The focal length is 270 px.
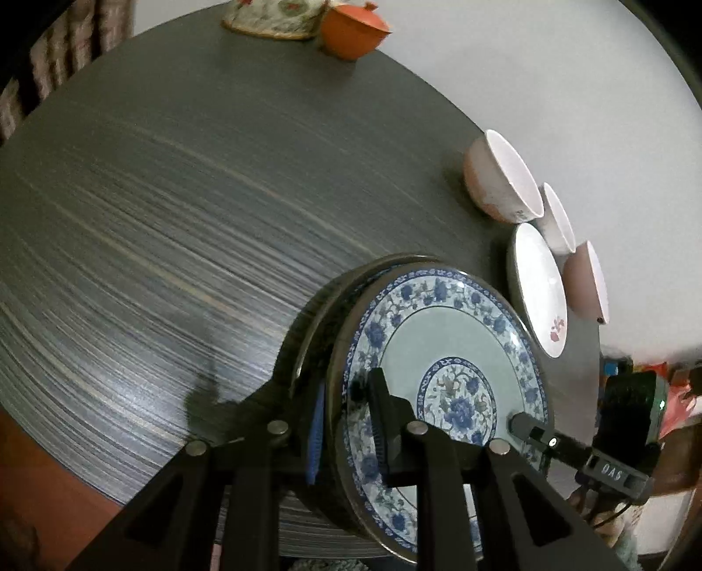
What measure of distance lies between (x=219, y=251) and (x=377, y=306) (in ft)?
0.296

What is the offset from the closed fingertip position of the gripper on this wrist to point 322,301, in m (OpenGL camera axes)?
(-0.014, 0.034, -0.025)

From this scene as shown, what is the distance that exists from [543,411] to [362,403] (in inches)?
6.82

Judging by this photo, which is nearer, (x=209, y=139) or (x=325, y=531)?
(x=325, y=531)

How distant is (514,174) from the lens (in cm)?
26.6

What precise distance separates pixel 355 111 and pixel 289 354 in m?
0.228

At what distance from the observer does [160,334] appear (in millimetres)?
111

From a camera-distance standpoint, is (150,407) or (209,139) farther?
(209,139)

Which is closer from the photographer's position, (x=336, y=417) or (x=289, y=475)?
(x=289, y=475)

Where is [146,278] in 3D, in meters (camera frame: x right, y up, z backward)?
(-0.105, 0.011, -0.112)

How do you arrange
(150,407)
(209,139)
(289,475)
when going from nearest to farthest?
(289,475)
(150,407)
(209,139)

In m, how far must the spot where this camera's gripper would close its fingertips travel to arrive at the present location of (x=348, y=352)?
0.019

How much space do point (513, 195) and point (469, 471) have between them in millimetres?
243

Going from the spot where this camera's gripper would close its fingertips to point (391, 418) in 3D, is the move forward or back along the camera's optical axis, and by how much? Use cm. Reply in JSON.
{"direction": "back", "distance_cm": 4.9}

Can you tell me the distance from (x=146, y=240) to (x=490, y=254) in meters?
0.301

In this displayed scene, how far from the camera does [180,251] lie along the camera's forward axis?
0.405 ft

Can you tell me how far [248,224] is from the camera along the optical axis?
0.475 ft

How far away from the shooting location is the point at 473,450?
2.62 inches

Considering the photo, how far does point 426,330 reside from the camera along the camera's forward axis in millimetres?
160

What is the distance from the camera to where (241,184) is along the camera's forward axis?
148 mm

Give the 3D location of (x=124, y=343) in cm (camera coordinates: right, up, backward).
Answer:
(-11.2, -2.2, -10.0)

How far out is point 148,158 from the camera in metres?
0.120

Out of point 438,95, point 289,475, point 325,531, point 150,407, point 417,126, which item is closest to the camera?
point 289,475

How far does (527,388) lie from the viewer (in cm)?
18.0

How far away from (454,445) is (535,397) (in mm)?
170

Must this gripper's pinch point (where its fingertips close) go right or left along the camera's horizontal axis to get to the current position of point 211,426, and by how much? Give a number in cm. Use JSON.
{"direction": "left", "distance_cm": 6.8}

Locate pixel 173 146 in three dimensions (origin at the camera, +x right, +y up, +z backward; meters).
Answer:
(-0.116, 0.102, -0.129)
